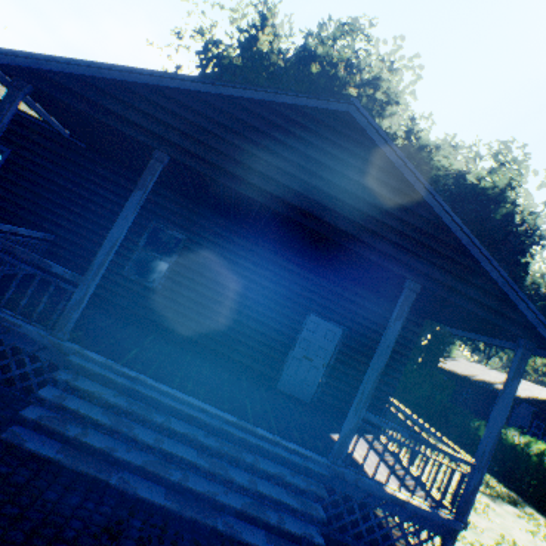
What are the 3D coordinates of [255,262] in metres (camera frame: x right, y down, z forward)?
(-0.43, -0.35, 13.19)

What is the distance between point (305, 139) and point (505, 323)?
197 inches

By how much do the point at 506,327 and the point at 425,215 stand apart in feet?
8.49

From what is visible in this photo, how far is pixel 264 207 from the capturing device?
8525mm

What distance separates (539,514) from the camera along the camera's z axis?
64.7 feet

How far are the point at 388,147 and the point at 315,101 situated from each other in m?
1.47

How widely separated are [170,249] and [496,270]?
1721 centimetres

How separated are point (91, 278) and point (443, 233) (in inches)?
242

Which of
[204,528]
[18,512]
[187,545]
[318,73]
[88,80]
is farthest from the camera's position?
[318,73]

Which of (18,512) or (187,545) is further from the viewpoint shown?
(187,545)

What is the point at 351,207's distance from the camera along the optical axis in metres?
8.34

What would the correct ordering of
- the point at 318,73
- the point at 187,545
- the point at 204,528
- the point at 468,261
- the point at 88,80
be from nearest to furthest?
1. the point at 187,545
2. the point at 204,528
3. the point at 88,80
4. the point at 468,261
5. the point at 318,73

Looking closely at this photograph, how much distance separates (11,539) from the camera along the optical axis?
16.5 ft

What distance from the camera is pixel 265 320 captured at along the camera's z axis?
13226mm

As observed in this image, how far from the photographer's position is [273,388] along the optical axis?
13.0 meters

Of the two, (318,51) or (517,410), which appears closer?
(517,410)

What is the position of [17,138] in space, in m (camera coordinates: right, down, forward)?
(-6.60, -3.58, 12.64)

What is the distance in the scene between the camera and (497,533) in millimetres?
13658

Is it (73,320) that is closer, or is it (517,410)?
(73,320)

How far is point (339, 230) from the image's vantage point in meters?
8.32

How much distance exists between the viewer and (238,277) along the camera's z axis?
43.2ft

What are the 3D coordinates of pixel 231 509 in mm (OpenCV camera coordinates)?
(-529, 3244, 7048)

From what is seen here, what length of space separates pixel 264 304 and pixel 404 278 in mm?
5339
